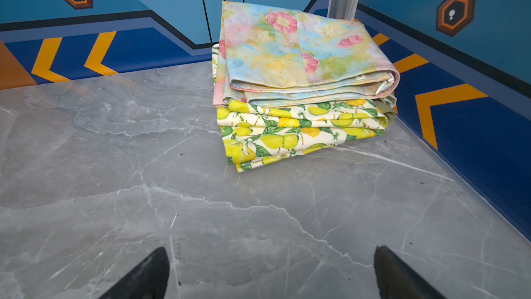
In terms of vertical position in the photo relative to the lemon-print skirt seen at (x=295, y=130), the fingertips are further down.
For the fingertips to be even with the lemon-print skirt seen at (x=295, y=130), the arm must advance 0.139 m.
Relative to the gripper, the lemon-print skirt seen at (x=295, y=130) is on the right.
